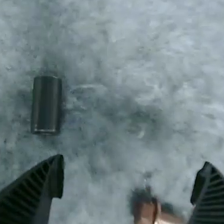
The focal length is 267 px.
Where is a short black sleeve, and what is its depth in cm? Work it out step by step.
Pixel: (46, 104)
Edge pixels: (45, 133), (48, 76)
Span in pixels = √((48 − 45)² + (133 − 76)²) = 57 px
Physical span ≈ 3.5 cm
Distance from the camera = focal length × physical span / span in pixels = 267 × 3.5 / 57 = 16.4 cm
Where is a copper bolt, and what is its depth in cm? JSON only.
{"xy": [155, 218], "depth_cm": 13.9}
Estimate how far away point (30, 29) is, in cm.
18.3
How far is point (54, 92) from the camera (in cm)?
15.8
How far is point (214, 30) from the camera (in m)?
0.18
